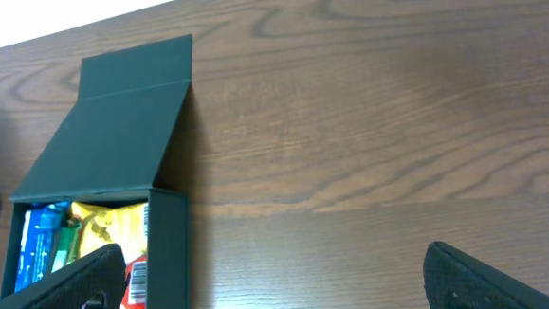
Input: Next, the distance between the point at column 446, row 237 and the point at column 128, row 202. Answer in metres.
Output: 0.374
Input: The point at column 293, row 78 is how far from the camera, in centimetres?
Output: 40.5
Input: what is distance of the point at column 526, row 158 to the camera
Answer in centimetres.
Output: 32.1
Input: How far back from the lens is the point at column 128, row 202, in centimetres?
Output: 39.0
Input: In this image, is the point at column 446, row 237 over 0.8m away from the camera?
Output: nope
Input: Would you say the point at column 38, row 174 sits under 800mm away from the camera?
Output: yep
